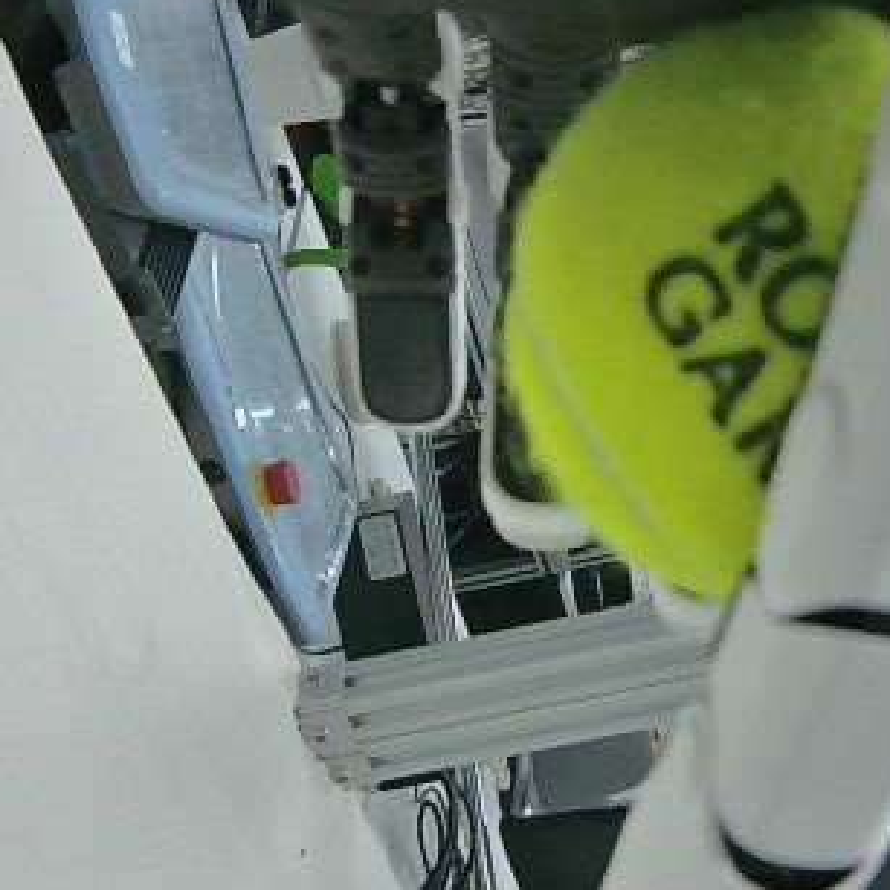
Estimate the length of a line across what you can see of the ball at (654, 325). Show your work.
Real span ≈ 4.1 cm
Endpoints: (595, 534), (742, 18)
Span in pixels = √((742 − 595)² + (534 − 18)²) = 537 px
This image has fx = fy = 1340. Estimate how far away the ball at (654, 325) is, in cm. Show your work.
Depth = focal length × real span ÷ span in pixels = 1340 × 4.1 ÷ 537 = 10.2 cm
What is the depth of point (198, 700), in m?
0.563
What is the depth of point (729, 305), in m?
0.094
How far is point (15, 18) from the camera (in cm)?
61.7
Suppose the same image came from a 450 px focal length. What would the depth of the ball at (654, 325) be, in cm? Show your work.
Depth = focal length × real span ÷ span in pixels = 450 × 4.1 ÷ 537 = 3.4 cm
